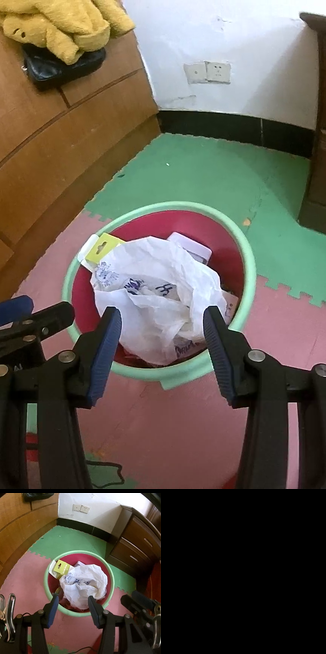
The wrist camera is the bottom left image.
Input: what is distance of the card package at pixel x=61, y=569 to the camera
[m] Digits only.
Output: 0.234
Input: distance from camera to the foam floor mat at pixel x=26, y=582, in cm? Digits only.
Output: 42.4
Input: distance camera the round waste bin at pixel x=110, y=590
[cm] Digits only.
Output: 23.4
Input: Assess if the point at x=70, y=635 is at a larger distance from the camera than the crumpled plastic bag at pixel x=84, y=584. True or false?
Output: True
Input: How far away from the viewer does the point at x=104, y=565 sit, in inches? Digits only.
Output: 11.0
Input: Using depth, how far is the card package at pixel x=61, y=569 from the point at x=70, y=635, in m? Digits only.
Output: 0.385
